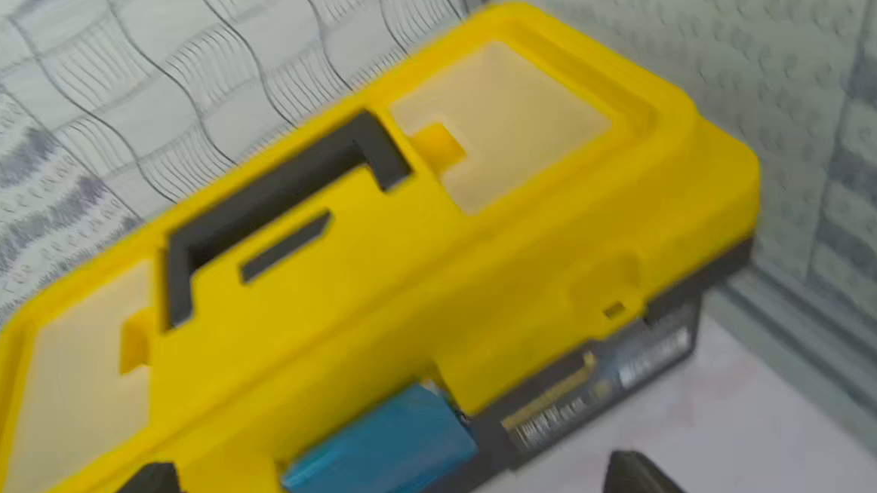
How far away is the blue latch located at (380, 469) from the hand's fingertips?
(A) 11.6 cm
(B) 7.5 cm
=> A
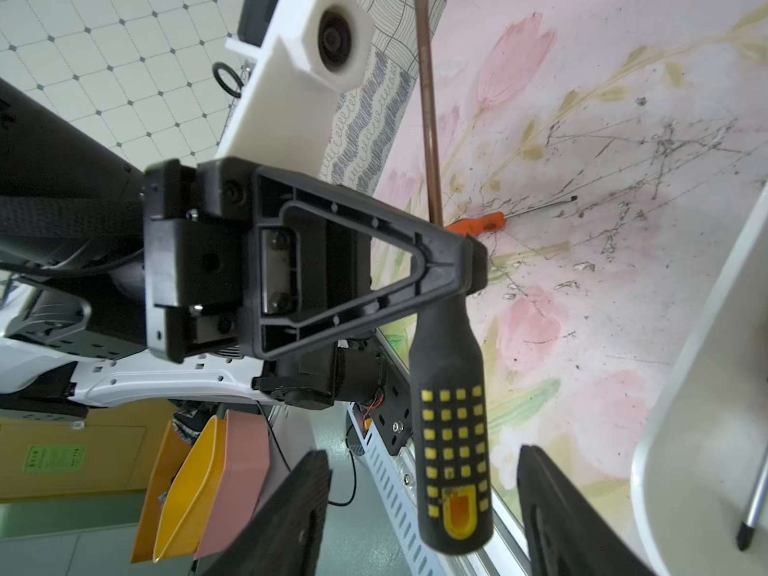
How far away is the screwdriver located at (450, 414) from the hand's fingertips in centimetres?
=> 1.6 cm
